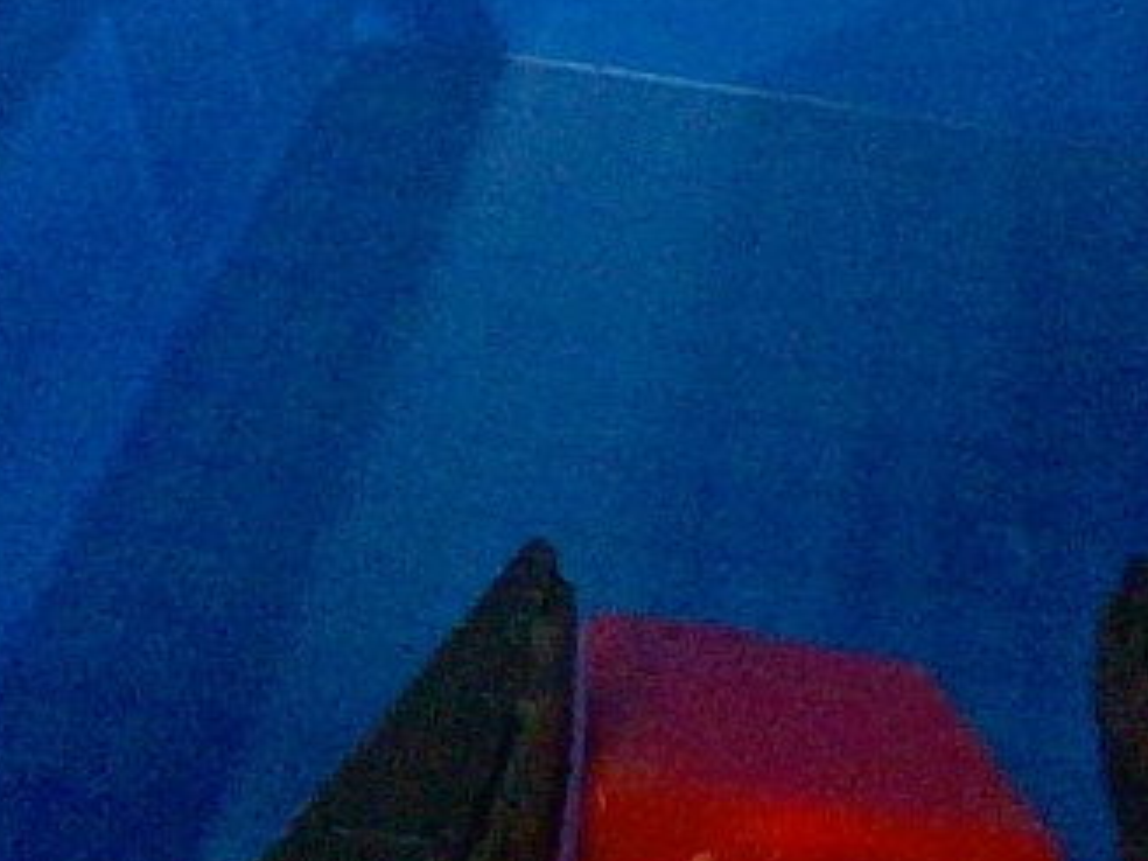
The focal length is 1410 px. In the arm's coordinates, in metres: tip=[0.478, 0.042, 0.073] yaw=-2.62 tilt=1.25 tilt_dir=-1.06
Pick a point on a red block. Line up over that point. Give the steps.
Red block: at (803, 852)
Where the gripper would land: (809, 629)
Gap right in the image ≈ -0.003 m
Gap up in the image ≈ -0.020 m
Image right, in the arm's axes = (cos(yaw), sin(yaw)) = (cos(-2.62), sin(-2.62)) = (-0.867, -0.498)
Image up, in the arm's axes = (-sin(yaw), cos(yaw)) = (0.498, -0.867)
Move = gap right * image right + gap up * image up = -0.003 * (-0.867, -0.498) + (-0.020) * (0.498, -0.867) = (-0.007, 0.019) m
Goal = tip + move = (0.478, 0.042) + (-0.007, 0.019) = (0.471, 0.061) m
Length of the move = sqrt((-0.007)^2 + 0.019^2) = 0.02025 m
Lined up before the move (within 0.02 m)? 0.02025 >= 0.02, so no
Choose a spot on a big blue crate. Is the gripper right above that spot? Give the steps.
Big blue crate: at (85, 103)
Where the gripper would land: (809, 629)
Gap right in the image ≈ -0.137 m
Gap up in the image ≈ 0.172 m
Image right, in the arm's axes = (cos(yaw), sin(yaw)) = (cos(-2.62), sin(-2.62)) = (-0.867, -0.498)
Image up, in the arm's axes = (-sin(yaw), cos(yaw)) = (0.498, -0.867)
Move = gap right * image right + gap up * image up = -0.137 * (-0.867, -0.498) + 0.172 * (0.498, -0.867) = (0.204, -0.081) m
Goal = tip + move = (0.478, 0.042) + (0.204, -0.081) = (0.682, -0.039) m
Length of the move = sqrt(0.204^2 + (-0.081)^2) = 0.219 m
Lined up (within 0.02 m)? 0.219 >= 0.02, so no
